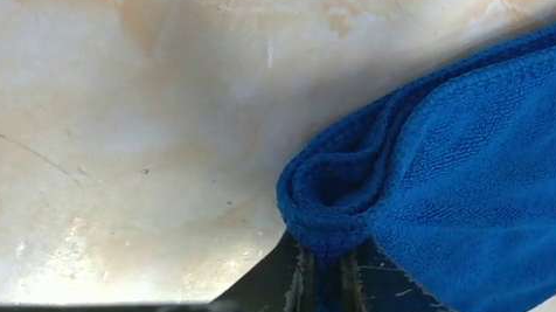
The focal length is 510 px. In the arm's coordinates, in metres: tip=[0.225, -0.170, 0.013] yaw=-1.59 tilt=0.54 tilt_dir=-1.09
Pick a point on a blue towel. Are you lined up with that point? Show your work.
Blue towel: pixel (532, 160)
Spot straight below the gripper: (321, 208)
Offset right in the image ≈ 0.077 m
Offset up in the image ≈ -0.001 m
Image right, in the arm's axes = (cos(yaw), sin(yaw)) = (cos(-1.59), sin(-1.59)) = (-0.019, -1.000)
Image up, in the arm's axes = (-sin(yaw), cos(yaw)) = (1.000, -0.019)
Move = offset right × image right + offset up × image up = 0.077 × (-0.019, -1.000) + (-0.001) × (1.000, -0.019) = (-0.002, -0.077) m
Target = tip + move = (0.225, -0.170) + (-0.002, -0.077) = (0.223, -0.247) m
Length of the move = √((-0.002)² + (-0.077)²) = 0.077 m
Lined up (within 0.02 m)? 0.077 ≥ 0.02, so no
